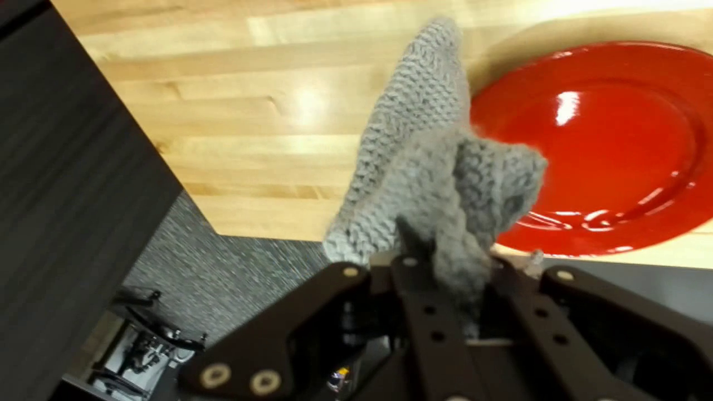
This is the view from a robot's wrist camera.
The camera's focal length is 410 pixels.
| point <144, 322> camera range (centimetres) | 420.8 |
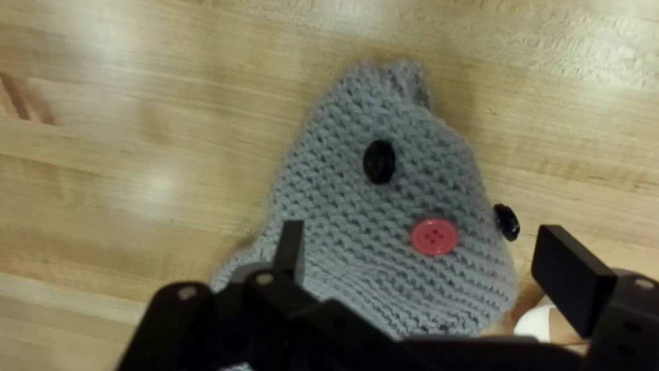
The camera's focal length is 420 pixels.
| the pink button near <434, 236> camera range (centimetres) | 17.3 |
